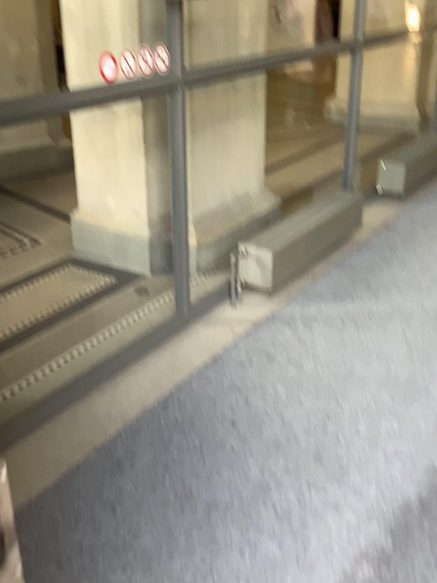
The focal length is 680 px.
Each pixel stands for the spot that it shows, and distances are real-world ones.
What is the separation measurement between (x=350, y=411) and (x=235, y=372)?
1.68ft

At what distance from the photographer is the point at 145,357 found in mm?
3002

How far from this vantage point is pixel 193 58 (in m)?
3.46

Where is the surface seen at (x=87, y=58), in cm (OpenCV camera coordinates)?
(-71, -126, 360)

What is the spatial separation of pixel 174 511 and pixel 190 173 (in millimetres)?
2086

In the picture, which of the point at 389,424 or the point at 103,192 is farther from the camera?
the point at 103,192

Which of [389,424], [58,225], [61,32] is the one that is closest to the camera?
[389,424]

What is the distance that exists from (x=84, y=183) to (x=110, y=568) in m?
2.49

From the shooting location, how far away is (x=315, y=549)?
2.00 m

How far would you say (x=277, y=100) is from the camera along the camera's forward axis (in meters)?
4.69

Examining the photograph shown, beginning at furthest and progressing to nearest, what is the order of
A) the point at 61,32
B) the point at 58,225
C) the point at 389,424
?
the point at 58,225
the point at 61,32
the point at 389,424

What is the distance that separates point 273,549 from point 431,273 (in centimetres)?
230

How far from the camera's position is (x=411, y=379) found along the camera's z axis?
284cm

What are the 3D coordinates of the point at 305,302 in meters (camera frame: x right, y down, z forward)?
(0.45, 0.05, 3.52)

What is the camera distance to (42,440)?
8.02 ft

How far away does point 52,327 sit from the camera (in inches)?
129

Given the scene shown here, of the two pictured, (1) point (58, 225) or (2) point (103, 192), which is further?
(1) point (58, 225)

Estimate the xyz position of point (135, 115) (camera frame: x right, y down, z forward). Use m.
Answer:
(-0.45, -0.95, 3.64)

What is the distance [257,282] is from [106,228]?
3.42ft

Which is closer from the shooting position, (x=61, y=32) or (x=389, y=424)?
(x=389, y=424)

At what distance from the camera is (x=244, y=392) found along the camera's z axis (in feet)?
9.03

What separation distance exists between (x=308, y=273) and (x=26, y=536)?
2.29 meters

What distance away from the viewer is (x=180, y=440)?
2.46 metres
